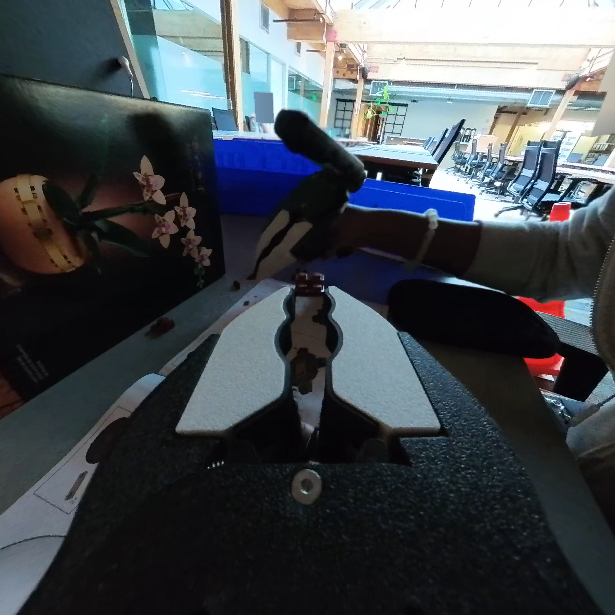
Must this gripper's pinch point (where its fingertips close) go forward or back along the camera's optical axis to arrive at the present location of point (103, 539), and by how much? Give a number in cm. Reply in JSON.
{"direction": "back", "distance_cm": 9.8}

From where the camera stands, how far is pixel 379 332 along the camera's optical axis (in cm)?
9.5

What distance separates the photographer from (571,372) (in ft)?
1.448

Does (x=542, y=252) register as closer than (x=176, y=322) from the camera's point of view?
No

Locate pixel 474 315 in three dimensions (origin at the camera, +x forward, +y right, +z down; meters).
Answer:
(0.305, 0.197, 0.009)

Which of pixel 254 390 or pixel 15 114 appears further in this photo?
pixel 15 114

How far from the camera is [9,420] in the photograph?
0.174 meters

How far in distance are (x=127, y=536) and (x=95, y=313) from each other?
22.7 centimetres

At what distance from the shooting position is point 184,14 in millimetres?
3837

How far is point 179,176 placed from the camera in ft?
0.829

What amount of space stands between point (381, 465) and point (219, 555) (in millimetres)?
32

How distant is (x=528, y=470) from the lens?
17.7 cm

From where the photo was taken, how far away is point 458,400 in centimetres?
7.0

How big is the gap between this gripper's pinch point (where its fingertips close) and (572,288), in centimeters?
37.6

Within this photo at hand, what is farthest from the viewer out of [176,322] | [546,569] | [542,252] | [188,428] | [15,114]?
[542,252]

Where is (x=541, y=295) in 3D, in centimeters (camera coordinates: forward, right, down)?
(34.5, 31.2, -1.6)

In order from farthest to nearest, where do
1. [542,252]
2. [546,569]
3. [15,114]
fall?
[542,252]
[15,114]
[546,569]

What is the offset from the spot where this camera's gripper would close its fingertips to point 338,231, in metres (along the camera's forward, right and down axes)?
(0.178, 0.039, -0.087)

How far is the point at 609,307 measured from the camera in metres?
0.233

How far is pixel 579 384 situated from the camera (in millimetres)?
445

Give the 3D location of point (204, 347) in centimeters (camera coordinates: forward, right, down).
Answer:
(8.9, -3.6, 1.4)

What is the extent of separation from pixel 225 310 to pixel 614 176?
4.740 metres

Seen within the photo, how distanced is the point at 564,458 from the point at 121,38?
58.6cm

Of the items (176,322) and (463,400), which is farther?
(176,322)

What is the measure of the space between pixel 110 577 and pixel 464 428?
0.241 ft

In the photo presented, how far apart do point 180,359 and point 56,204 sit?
0.140m

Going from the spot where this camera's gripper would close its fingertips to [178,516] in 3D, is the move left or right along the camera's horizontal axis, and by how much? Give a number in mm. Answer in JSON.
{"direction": "left", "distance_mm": 23}
